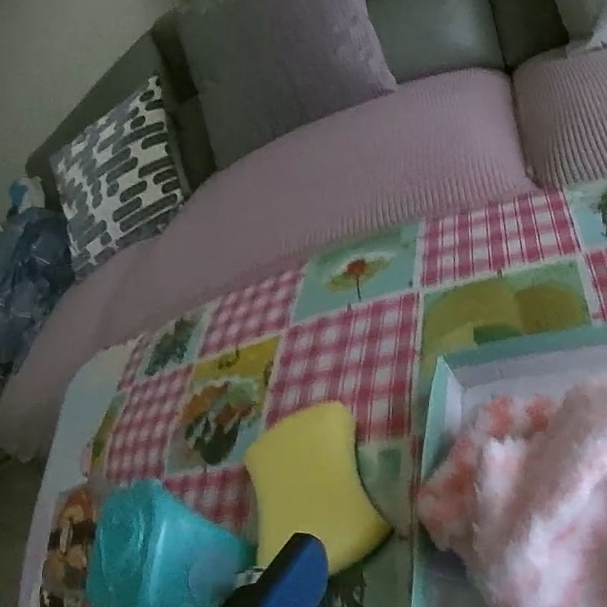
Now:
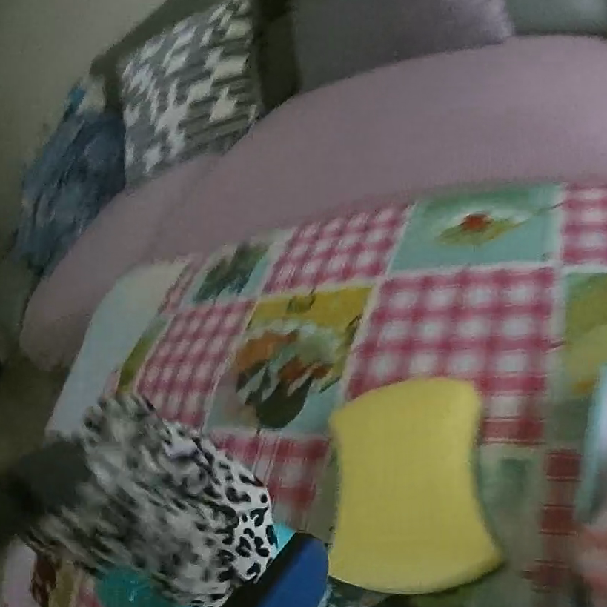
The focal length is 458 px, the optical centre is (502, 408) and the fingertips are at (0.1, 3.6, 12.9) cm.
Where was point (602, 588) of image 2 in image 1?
[433, 528]
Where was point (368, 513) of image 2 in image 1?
[282, 514]
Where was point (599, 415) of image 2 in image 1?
[434, 398]
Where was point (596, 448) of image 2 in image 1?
[436, 425]
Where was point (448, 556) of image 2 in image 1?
[342, 534]
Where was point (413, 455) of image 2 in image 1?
[307, 458]
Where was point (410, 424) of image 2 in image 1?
[306, 440]
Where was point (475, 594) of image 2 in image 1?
[371, 562]
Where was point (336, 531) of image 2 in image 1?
[260, 533]
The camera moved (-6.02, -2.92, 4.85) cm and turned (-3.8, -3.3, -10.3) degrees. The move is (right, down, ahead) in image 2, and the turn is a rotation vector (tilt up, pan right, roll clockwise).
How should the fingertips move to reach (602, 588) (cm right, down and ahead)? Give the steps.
In image 1: (433, 528)
Lens distortion: noticeable, but triangulation still works here
With the camera's turn undone = (433, 528) rotated by (3.8, 3.3, 10.3) degrees = (443, 484)
Disparity in x = 443 - 602 = -159 px
Pixels from centre = 443 - 502 = -59 px
Depth = (focal length * move right - pixels from centre * move ahead) / disparity = (458 * (-6.02) - (-59) * 4.85) / (-159) = (-2757.16 - (-286.15)) / (-159) = -2471.01 / (-159) = 15.5 cm
Right of the camera: about 3.6 cm
Down from the camera: about 6.6 cm
Offset = (right, down, depth) - fingertips = (3.6, 6.6, 15.5) - (0.1, 3.6, 12.9) = (3.5, 3.0, 2.6) cm
Between the fingers? no
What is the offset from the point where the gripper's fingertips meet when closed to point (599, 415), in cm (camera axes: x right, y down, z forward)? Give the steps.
In image 1: (434, 398)
Lens distortion: small
With the camera's turn undone = (434, 398) rotated by (3.8, 3.3, 10.3) degrees = (466, 358)
Disparity in x = 466 - 599 = -133 px
Pixels from centre = 466 - 502 = -36 px
Depth = (focal length * move right - pixels from centre * move ahead) / disparity = (458 * (-6.02) - (-36) * 4.85) / (-133) = (-2757.16 - (-174.6)) / (-133) = -2582.56 / (-133) = 19.4 cm
Right of the camera = (x - centre x) * depth / focal length = (599 - 502) * 19.4 / 458 = 4.1 cm
Down from the camera = (y - centre y) * depth / focal length = (415 - 408) * 19.4 / 458 = 0.3 cm
Offset = (right, down, depth) - fingertips = (4.1, 0.3, 19.4) - (0.1, 3.6, 12.9) = (4.0, -3.3, 6.5) cm
Between the fingers? no
